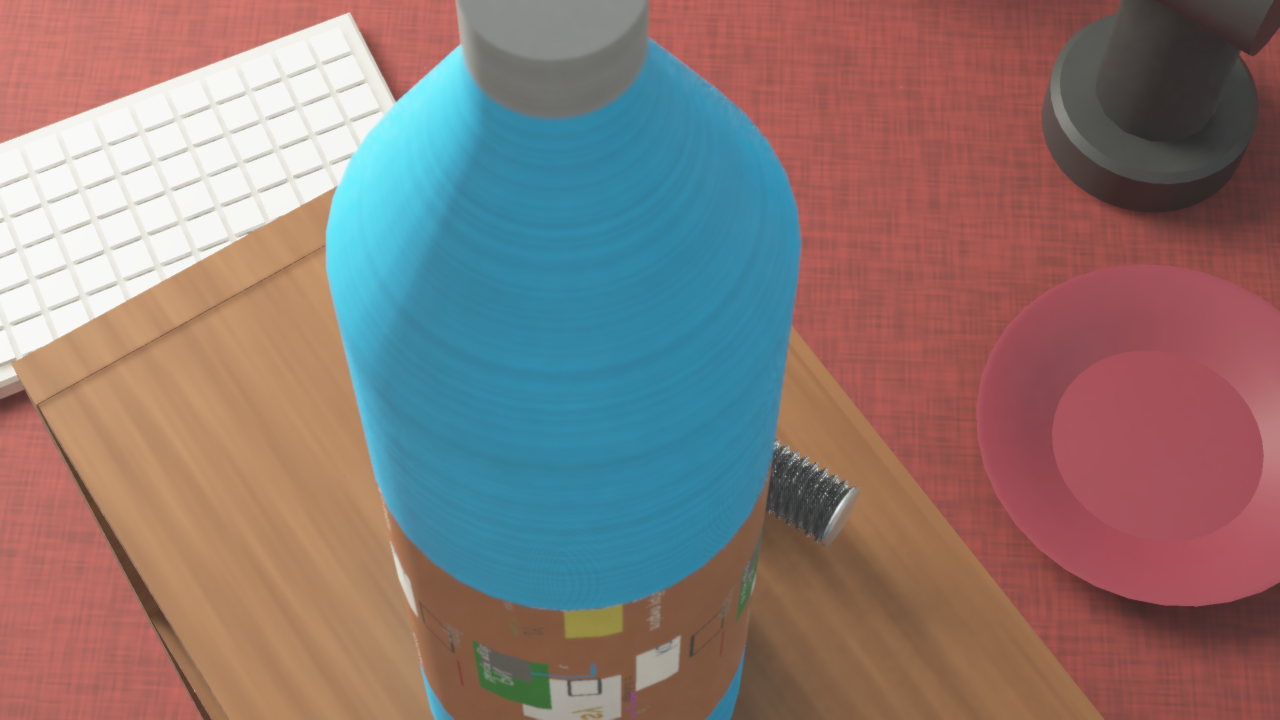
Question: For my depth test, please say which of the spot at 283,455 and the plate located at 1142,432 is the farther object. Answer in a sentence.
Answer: The plate located at 1142,432 is more distant.

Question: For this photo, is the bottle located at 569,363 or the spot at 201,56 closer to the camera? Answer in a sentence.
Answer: That's the bottle located at 569,363.

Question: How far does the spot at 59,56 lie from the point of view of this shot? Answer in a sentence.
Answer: It's 1.151 meters away.

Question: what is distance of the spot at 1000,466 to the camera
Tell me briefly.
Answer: About 1.028 meters from the camera.

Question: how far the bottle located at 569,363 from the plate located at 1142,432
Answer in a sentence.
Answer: That's roughly 0.716 meters.

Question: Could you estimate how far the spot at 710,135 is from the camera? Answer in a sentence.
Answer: Its depth is about 0.383 meters.

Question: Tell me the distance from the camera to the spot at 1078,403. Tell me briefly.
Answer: Around 1.059 meters.

